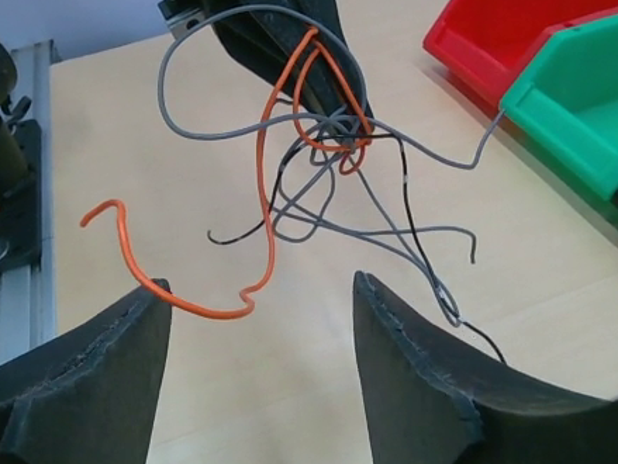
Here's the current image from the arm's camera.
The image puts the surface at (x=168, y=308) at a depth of 14 centimeters.
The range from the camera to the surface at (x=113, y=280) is 39 centimeters.
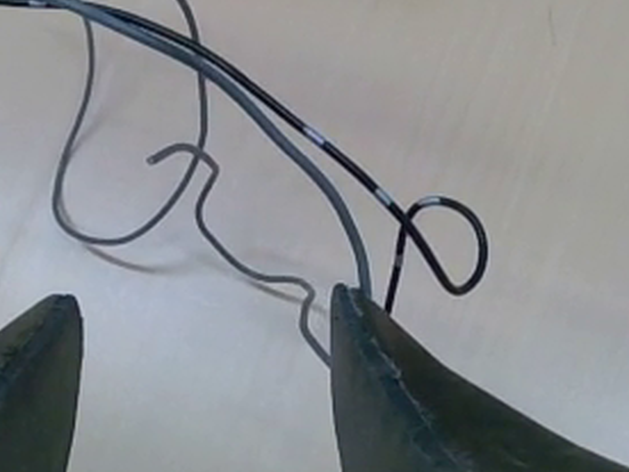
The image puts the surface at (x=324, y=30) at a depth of 29 centimeters.
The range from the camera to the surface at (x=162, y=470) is 25 centimeters.
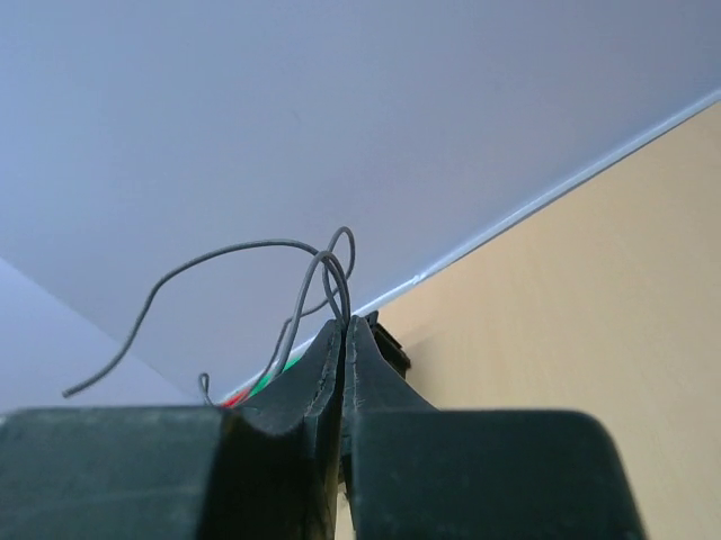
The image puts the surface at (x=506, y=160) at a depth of 64 centimeters.
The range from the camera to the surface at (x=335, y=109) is 64 centimeters.
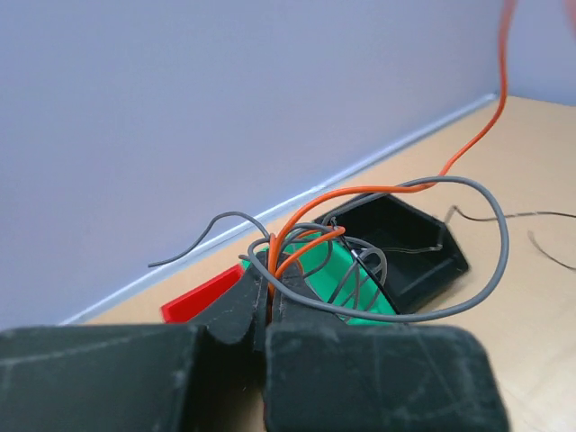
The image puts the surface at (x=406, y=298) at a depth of 42 centimeters.
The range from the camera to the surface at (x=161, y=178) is 59 centimeters.
